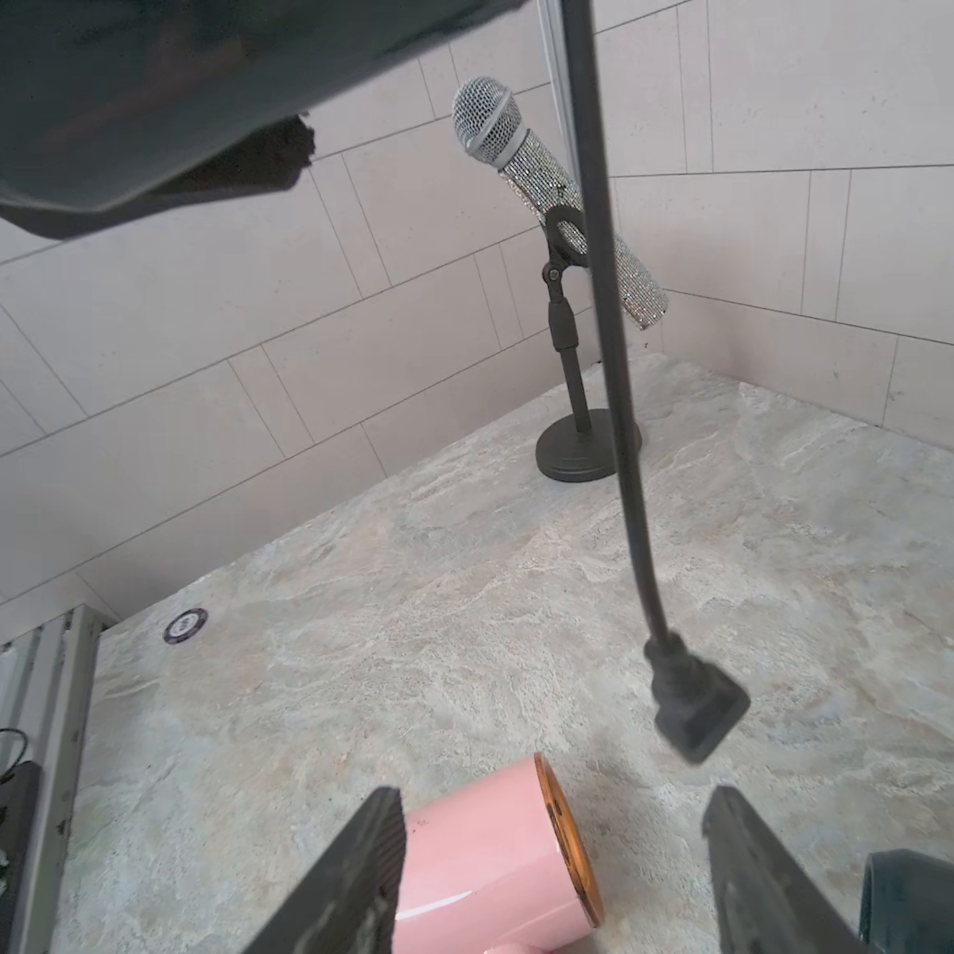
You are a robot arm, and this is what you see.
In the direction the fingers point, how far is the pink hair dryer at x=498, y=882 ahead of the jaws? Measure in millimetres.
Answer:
The pink hair dryer at x=498, y=882: 76 mm.
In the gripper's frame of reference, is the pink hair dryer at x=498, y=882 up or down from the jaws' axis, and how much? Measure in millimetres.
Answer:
Should be 149 mm down.
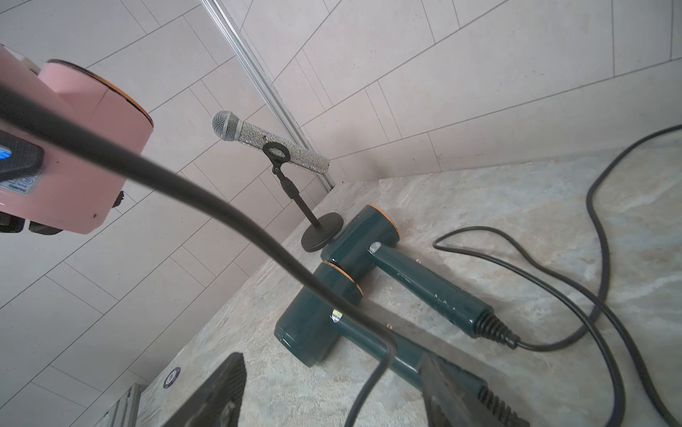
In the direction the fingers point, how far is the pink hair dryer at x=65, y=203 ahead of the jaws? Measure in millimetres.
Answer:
The pink hair dryer at x=65, y=203: 125 mm.
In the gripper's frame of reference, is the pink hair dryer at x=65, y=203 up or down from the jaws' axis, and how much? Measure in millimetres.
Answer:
Should be 14 mm up.
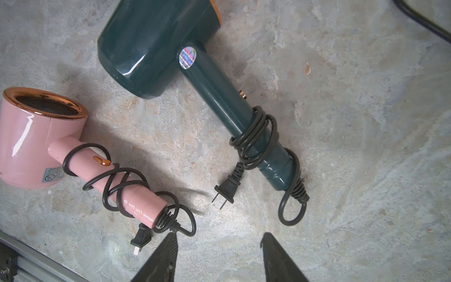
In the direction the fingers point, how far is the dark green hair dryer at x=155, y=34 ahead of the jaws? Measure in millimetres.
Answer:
The dark green hair dryer at x=155, y=34: 103 mm.
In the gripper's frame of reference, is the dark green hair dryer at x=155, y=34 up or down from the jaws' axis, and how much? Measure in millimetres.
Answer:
Should be 110 mm up.
